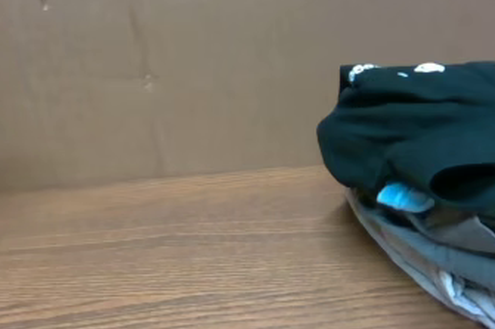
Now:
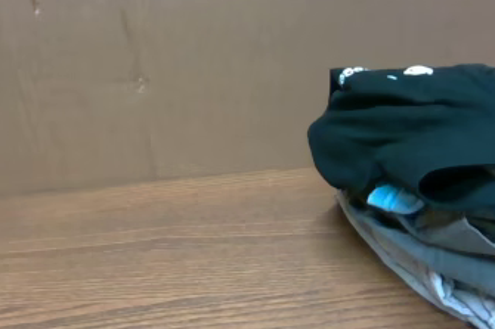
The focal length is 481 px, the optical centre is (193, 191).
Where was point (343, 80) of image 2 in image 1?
[353, 77]
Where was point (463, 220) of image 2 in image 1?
[474, 219]
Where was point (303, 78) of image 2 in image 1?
[312, 76]
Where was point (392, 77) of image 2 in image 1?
[403, 74]
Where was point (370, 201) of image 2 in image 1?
[379, 199]
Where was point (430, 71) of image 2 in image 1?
[442, 68]
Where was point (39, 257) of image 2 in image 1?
[47, 253]
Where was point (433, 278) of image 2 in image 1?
[443, 277]
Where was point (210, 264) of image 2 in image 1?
[218, 262]
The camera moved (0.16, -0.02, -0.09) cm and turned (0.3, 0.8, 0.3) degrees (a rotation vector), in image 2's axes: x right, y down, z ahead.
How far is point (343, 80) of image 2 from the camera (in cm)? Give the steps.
In image 1: (353, 77)
Lens distortion: small
With the camera's turn undone = (353, 77) rotated by (-0.3, -0.8, -0.3) degrees = (345, 79)
Parallax in x = 345 − 343 = 2 px, too small to triangulate
Depth ≈ 42.5 cm
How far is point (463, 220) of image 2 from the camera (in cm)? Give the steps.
In image 1: (474, 219)
Lens distortion: small
With the camera's turn undone = (474, 219) rotated by (-0.3, -0.8, -0.3) degrees = (465, 220)
Parallax in x = 465 − 463 = 2 px, too small to triangulate
Depth ≈ 29.2 cm
